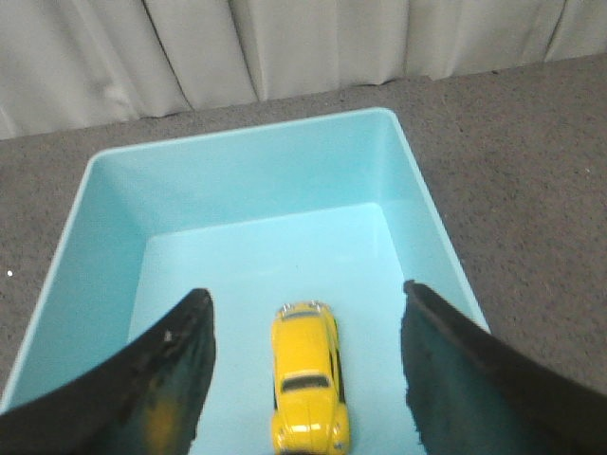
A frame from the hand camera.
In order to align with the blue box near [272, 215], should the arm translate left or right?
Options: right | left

left

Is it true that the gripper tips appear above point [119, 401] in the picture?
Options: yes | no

yes

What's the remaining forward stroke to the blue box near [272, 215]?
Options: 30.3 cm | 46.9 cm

30.3 cm

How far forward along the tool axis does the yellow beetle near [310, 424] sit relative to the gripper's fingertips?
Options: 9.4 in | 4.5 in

4.5 in

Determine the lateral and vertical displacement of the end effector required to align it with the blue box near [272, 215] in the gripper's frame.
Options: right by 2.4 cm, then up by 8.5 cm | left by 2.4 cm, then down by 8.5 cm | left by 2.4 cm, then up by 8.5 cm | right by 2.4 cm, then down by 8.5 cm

left by 2.4 cm, then down by 8.5 cm

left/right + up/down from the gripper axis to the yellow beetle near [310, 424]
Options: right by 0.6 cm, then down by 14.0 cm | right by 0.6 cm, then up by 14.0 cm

right by 0.6 cm, then down by 14.0 cm

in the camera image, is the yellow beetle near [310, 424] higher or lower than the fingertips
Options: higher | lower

lower

